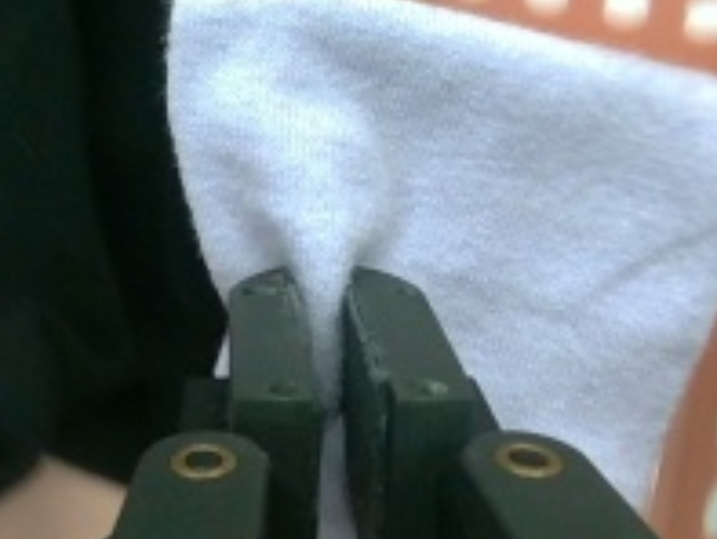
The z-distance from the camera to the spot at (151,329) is 0.137 m.
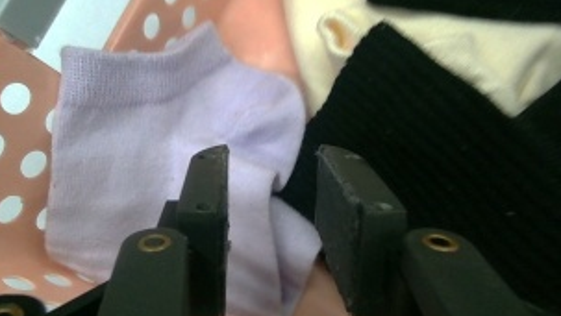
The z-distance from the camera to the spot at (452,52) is 0.126 m.
